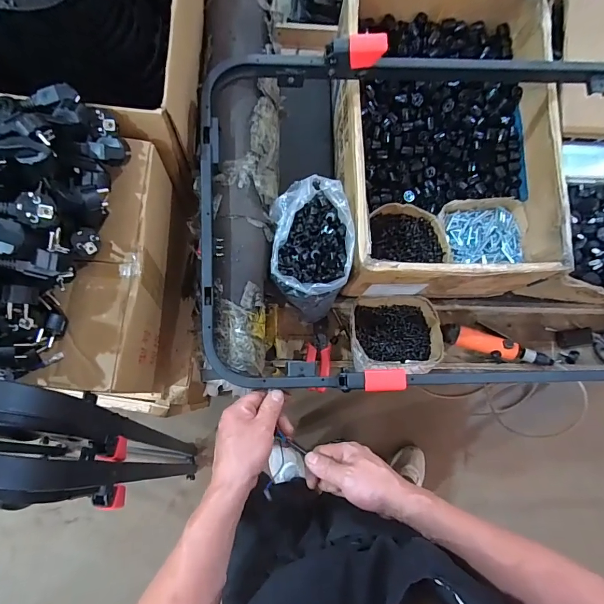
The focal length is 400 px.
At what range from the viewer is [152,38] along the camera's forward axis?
1.889 ft

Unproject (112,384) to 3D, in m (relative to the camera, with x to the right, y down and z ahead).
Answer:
(-0.237, 0.104, 0.474)

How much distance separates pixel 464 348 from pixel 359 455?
0.420 m

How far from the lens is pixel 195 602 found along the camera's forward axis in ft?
1.214

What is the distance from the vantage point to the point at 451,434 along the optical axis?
140.9 centimetres

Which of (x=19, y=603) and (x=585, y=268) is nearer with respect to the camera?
(x=585, y=268)

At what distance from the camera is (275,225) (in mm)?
635

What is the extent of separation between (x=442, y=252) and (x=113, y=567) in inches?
58.69

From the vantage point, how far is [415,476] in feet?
4.347

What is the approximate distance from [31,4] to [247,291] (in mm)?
400

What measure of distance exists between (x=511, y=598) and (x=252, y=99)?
0.711 metres

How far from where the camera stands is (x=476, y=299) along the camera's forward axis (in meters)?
0.820

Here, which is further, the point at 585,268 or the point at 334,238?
the point at 585,268

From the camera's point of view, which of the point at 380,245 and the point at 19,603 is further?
the point at 19,603

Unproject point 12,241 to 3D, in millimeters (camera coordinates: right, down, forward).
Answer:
(-277, -56, 371)

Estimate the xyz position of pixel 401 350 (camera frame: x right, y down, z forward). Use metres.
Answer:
(0.183, 0.093, 0.741)

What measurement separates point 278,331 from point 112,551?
1137mm

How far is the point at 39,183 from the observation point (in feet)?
1.512

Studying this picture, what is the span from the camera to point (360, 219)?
634 millimetres

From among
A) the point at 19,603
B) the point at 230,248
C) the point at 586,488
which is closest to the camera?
the point at 230,248

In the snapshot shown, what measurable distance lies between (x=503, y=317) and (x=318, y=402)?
0.668 meters

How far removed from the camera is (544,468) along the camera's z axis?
1582 millimetres

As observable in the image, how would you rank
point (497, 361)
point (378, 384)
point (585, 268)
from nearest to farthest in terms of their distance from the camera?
1. point (378, 384)
2. point (585, 268)
3. point (497, 361)
